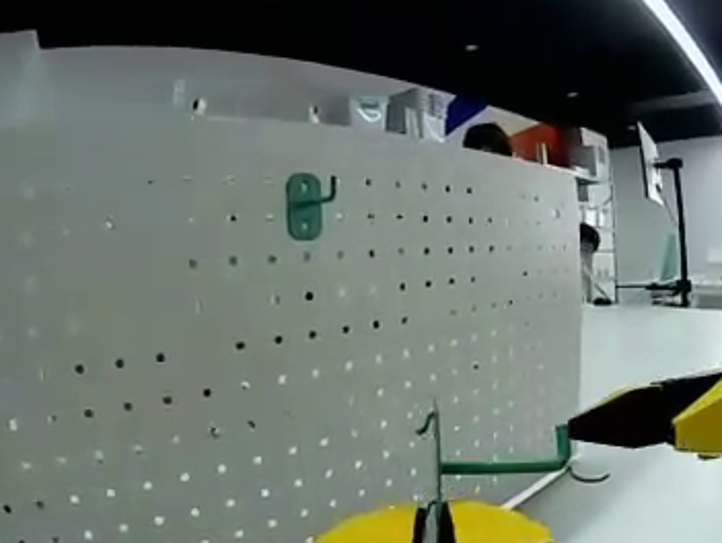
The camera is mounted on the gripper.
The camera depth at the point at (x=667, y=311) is 1.51 m.
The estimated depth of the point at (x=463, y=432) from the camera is 0.36 m.
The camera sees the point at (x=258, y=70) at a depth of 2.75 m.
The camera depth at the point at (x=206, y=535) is 0.24 m.
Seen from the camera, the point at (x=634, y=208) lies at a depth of 4.44 m.
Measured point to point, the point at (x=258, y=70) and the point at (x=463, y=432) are 2.95 m apart.
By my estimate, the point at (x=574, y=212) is 0.47 m from the camera.
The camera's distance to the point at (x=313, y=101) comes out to 2.96 m.
